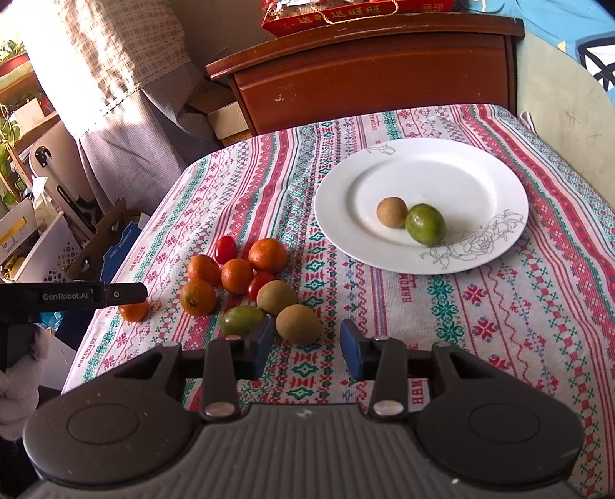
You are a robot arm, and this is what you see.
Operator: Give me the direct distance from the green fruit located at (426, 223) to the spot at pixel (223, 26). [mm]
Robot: roughly 846 mm
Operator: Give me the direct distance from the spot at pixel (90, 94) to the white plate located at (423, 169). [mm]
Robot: roughly 660 mm
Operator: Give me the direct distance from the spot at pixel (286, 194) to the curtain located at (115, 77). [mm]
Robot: roughly 500 mm
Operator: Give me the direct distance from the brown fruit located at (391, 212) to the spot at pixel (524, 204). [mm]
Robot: roughly 123 mm
